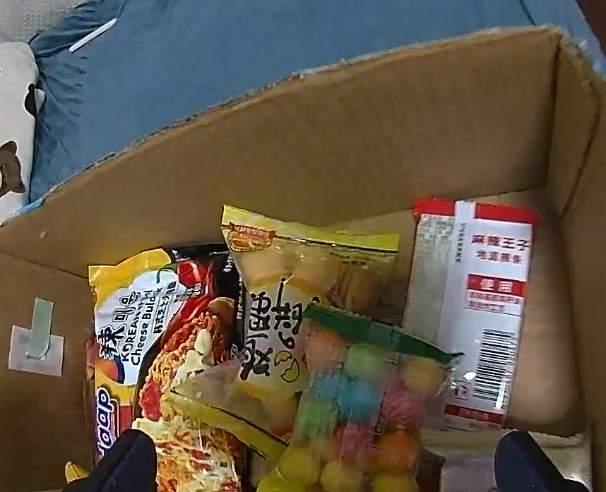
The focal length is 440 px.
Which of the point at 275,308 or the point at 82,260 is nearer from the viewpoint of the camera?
the point at 275,308

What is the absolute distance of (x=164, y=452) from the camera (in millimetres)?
208

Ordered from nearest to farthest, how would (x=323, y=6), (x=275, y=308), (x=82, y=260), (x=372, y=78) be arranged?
(x=372, y=78), (x=275, y=308), (x=82, y=260), (x=323, y=6)

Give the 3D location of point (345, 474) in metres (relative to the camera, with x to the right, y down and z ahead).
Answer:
(0.017, 0.093, 0.161)

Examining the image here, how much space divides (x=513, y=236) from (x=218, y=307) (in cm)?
15.4

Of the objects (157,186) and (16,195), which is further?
(16,195)

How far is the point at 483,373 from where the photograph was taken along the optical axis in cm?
17.6

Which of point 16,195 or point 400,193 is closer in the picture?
point 400,193

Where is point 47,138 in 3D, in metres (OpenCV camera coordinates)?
(-0.679, -0.311, 1.001)

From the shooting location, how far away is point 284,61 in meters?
0.786

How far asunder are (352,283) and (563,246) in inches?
4.12

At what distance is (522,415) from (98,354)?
0.776ft

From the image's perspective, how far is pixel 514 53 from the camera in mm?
121

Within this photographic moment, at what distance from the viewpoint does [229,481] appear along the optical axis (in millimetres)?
197

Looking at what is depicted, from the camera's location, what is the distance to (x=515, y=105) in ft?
0.477

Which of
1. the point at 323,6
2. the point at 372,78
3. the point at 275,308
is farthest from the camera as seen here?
the point at 323,6

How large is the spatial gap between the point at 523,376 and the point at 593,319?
45mm

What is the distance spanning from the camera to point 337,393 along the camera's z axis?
0.171 metres

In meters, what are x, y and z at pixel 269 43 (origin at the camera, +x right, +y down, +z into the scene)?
(-0.071, -0.413, 0.816)

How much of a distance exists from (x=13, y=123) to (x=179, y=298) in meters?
1.053

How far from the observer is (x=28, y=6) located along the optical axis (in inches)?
42.50

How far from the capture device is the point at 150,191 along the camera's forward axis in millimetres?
205

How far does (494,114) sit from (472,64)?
30 mm
